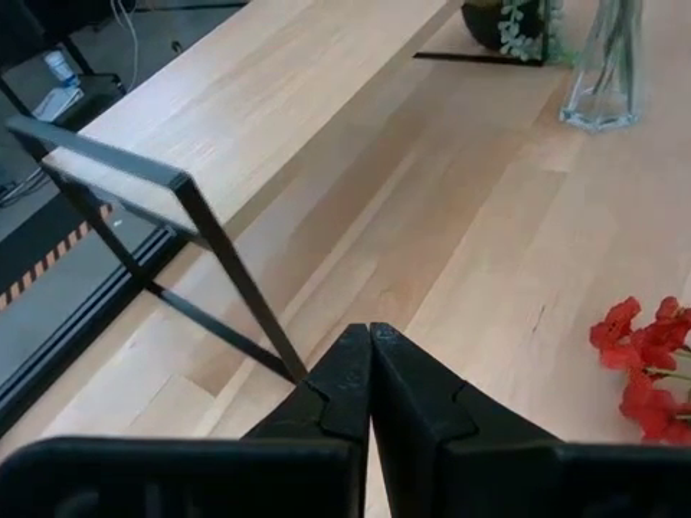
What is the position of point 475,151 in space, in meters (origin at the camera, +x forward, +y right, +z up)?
(0.433, 0.117, 0.097)

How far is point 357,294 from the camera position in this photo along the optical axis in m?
0.36

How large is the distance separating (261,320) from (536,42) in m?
0.42

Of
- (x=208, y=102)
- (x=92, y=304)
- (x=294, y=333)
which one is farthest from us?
(x=92, y=304)

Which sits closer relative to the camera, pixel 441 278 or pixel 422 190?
pixel 441 278

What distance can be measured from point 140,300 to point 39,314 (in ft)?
5.98

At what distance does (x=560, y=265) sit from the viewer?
33.2cm

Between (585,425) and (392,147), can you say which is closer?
(585,425)

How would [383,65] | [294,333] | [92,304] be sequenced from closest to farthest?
[383,65]
[294,333]
[92,304]

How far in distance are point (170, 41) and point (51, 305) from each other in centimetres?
230.3

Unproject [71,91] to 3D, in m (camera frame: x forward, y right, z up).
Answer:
(2.898, -1.785, 1.092)

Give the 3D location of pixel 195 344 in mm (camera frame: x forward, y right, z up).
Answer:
(363, -120, -68)

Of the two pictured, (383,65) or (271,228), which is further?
(271,228)

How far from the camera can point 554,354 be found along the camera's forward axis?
0.958 ft

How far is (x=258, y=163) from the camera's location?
245 mm

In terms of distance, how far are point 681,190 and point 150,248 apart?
0.44 m

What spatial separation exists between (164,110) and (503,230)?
0.865 ft

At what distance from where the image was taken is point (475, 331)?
0.32m

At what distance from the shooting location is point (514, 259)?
345 millimetres

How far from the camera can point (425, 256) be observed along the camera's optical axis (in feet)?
1.20

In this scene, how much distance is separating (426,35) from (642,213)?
0.650 ft

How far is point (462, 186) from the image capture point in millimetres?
407

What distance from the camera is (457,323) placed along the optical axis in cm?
32.2
